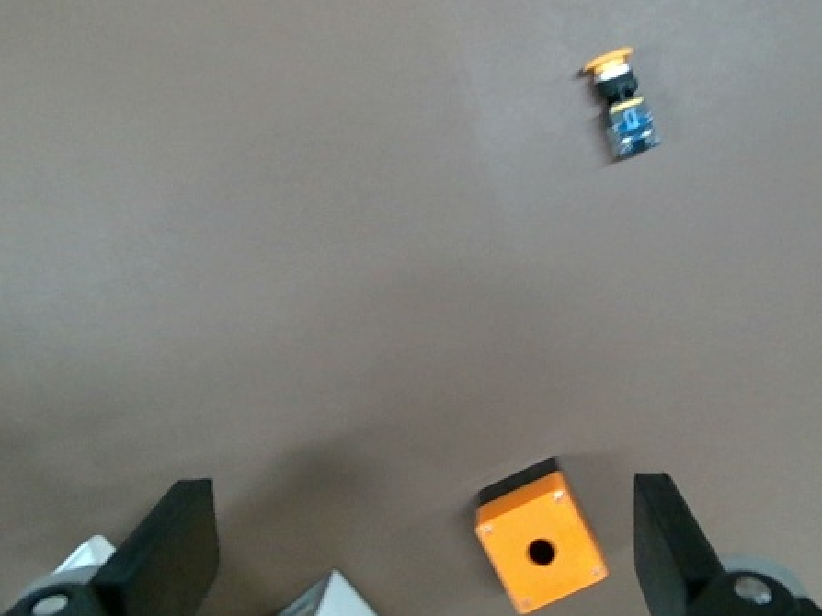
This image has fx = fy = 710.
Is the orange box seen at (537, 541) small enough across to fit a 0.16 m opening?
Yes.
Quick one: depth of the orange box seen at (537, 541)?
21.2 in.
